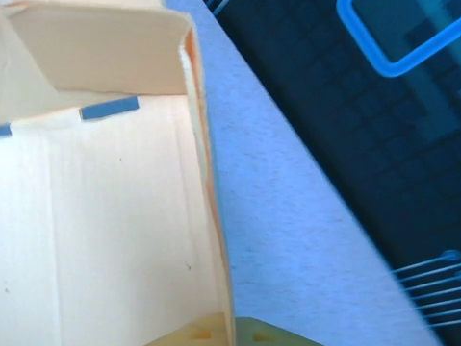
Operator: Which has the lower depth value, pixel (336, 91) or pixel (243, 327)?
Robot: pixel (243, 327)
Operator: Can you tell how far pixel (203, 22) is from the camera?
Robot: ~558 mm
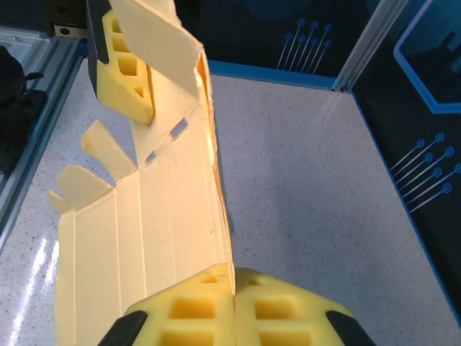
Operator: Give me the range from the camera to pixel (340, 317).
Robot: ~60 mm
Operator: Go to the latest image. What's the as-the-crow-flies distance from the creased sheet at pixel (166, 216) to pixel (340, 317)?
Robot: ~115 mm
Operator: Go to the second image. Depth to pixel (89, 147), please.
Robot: ~218 mm
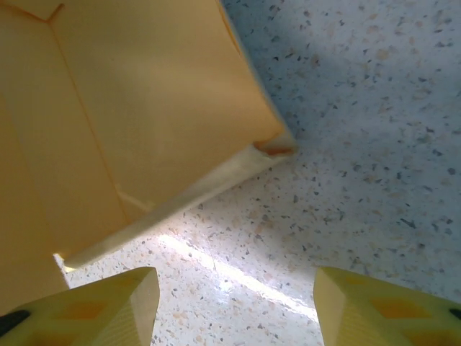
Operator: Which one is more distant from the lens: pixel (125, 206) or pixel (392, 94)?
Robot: pixel (125, 206)
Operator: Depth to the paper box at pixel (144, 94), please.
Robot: ~149 mm
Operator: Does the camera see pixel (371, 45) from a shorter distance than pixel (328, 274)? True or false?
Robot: false
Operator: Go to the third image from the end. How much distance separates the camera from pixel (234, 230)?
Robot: ~421 mm
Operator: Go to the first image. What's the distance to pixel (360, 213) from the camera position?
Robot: ~594 mm
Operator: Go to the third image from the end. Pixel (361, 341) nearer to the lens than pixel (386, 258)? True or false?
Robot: true
